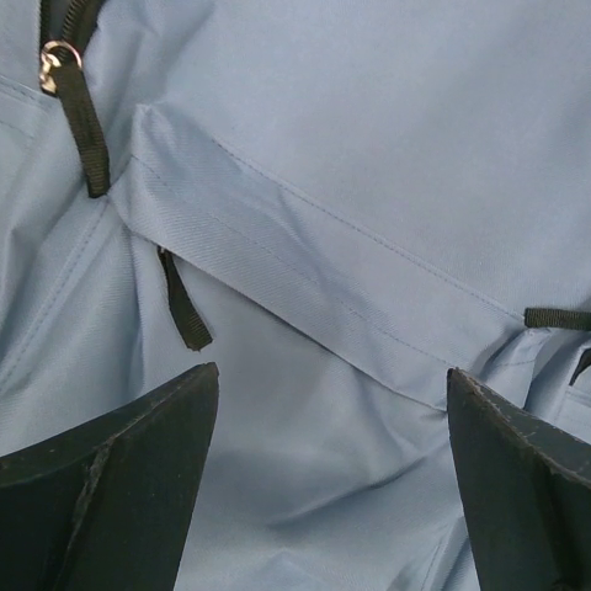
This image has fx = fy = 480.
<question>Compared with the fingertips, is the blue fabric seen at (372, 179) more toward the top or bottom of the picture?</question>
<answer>Top</answer>
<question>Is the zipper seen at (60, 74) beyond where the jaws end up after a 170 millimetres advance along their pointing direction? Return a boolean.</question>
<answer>False</answer>
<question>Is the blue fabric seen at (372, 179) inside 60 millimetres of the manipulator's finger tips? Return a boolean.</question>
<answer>False</answer>
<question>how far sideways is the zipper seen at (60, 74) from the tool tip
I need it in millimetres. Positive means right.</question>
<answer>-95</answer>
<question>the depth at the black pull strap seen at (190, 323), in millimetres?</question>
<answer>195</answer>
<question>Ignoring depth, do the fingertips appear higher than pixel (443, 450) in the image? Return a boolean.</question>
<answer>True</answer>
